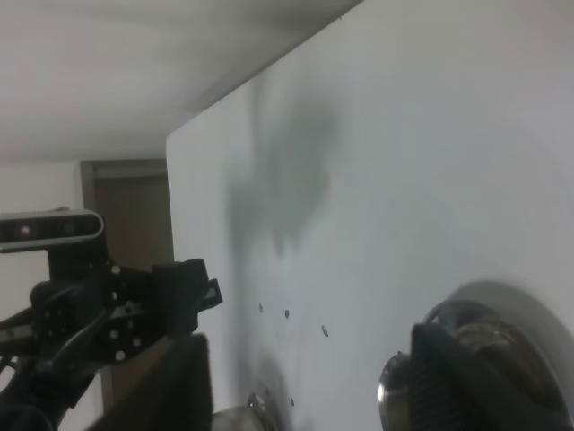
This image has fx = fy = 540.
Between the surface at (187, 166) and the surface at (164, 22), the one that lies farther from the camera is the surface at (187, 166).
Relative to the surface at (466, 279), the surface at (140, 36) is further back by 0.178 m.
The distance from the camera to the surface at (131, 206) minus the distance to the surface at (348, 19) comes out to 0.722 m.
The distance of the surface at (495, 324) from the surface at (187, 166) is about 0.647 m.
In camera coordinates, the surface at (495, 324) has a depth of 0.212 m.
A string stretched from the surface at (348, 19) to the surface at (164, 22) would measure 0.154 m.
